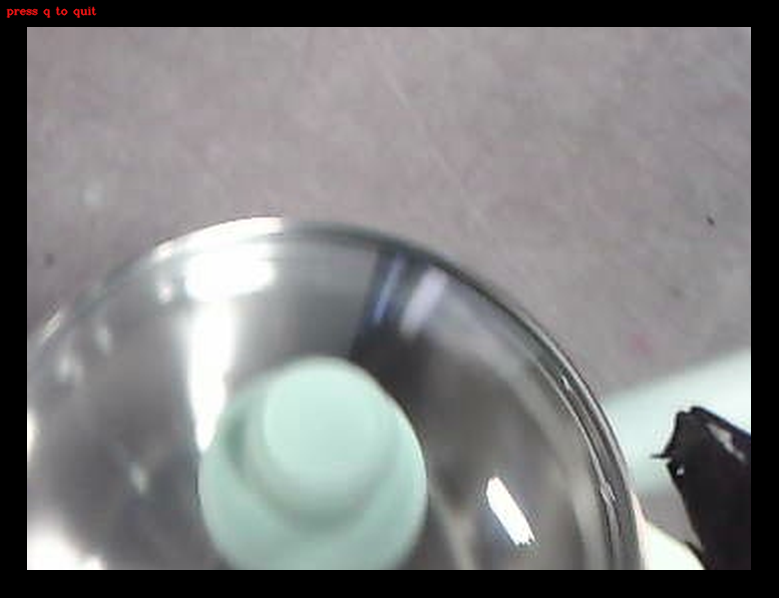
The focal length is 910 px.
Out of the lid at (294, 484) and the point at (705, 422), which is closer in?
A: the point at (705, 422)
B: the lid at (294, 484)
A
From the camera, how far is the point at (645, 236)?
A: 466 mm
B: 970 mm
A
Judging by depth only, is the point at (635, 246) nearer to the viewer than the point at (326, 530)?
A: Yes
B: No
B
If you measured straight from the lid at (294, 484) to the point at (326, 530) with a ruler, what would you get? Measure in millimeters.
14 mm
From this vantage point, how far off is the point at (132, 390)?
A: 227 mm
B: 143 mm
A
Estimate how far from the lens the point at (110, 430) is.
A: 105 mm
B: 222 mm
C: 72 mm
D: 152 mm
B
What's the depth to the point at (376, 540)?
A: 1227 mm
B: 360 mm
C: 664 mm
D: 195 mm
D
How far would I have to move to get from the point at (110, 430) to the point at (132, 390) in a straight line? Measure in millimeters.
11 mm
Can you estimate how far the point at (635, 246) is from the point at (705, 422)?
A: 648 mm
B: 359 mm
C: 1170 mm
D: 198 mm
B
